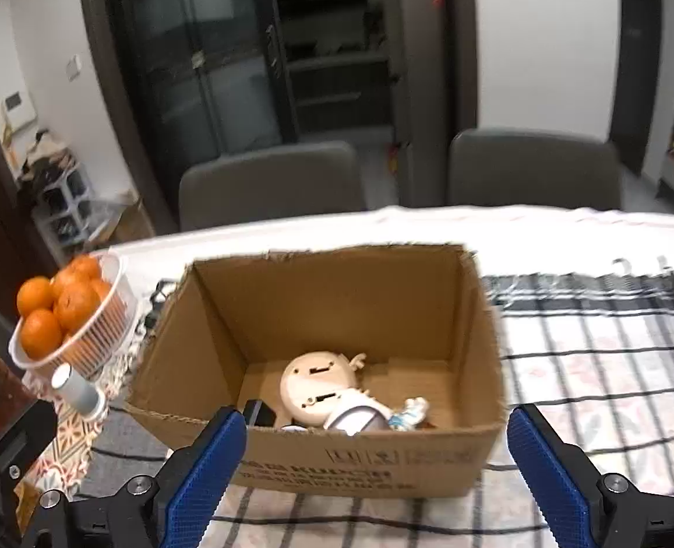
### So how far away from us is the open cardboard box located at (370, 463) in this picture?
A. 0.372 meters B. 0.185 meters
B. 0.185 meters

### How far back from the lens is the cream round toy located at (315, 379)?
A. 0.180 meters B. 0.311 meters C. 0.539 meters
B. 0.311 meters

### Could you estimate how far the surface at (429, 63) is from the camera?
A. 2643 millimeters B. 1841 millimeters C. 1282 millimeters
C. 1282 millimeters

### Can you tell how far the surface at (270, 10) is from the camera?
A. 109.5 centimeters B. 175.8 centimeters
A. 109.5 centimeters

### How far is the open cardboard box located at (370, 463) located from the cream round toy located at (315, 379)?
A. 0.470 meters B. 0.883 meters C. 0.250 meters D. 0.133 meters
D. 0.133 meters

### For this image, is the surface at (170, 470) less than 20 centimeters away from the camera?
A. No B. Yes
B. Yes

